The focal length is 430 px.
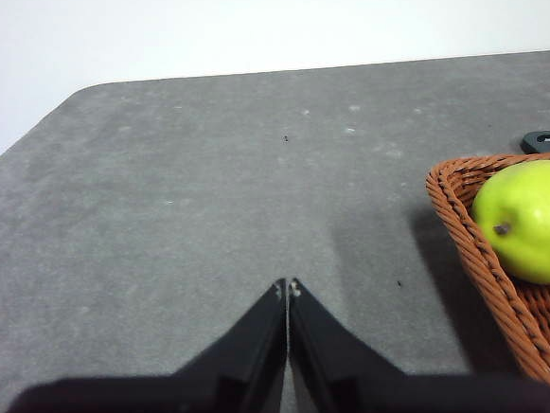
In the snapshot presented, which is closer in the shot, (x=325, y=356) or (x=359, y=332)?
(x=325, y=356)

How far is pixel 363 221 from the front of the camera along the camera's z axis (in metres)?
0.36

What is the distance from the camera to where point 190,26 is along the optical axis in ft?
2.30

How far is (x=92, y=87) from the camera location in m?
0.74

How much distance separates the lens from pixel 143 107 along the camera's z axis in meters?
0.64

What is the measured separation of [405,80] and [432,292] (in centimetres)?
45.6

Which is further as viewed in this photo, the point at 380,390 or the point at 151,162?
the point at 151,162

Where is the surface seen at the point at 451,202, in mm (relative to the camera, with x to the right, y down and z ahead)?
(108, -3, 261)

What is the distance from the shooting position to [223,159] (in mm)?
475

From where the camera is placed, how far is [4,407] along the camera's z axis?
0.24 metres

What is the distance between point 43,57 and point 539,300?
777 mm

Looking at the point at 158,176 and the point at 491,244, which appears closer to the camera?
the point at 491,244

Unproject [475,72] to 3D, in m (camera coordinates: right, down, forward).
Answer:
(0.309, -0.206, 0.656)

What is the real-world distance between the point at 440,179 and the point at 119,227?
26.5cm

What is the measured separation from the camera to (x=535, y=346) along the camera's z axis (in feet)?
0.58

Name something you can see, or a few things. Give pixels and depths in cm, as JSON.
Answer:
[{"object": "basket", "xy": [470, 234], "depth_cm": 23.5}]

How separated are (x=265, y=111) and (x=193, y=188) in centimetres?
21.0

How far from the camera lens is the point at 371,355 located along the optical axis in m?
0.09
